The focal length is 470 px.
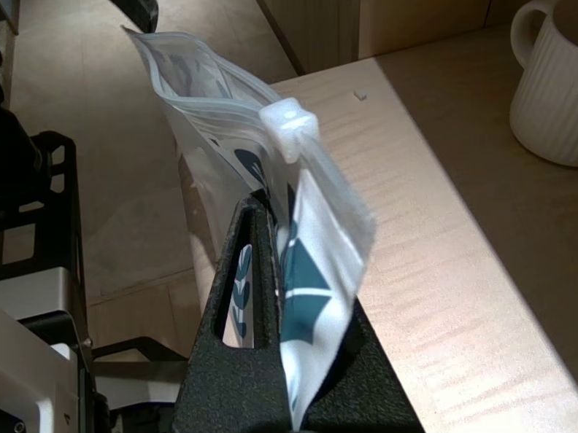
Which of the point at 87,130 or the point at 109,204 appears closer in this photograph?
the point at 109,204

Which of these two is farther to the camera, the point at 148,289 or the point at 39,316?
the point at 148,289

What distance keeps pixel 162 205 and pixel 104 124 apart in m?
0.468

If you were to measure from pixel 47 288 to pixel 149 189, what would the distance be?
97.2 cm

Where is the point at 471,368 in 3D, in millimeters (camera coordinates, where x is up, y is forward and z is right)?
(-90, 294, 107)

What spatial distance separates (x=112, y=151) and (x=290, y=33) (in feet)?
2.287

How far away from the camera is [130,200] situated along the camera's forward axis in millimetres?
1378

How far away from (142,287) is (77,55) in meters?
1.197

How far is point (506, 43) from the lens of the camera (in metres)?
0.461

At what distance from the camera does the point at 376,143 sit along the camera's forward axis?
403 millimetres

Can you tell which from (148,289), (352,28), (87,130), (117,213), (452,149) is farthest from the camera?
(87,130)

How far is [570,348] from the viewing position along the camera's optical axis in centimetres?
29.7

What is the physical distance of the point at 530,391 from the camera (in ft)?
0.932

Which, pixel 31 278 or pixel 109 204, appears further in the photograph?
pixel 109 204

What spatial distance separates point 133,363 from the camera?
0.830 meters

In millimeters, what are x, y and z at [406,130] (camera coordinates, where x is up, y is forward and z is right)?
(72, 409, 95)

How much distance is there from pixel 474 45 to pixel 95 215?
117.7 cm

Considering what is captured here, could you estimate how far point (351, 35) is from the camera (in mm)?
462

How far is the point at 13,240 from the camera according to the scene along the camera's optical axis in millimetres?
506

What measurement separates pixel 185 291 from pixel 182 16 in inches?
49.82

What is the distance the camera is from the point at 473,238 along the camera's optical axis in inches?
13.60

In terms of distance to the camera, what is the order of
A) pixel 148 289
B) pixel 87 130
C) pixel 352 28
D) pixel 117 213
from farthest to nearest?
pixel 87 130
pixel 117 213
pixel 148 289
pixel 352 28

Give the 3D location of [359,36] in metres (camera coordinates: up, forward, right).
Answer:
(0.166, 0.448, 0.063)
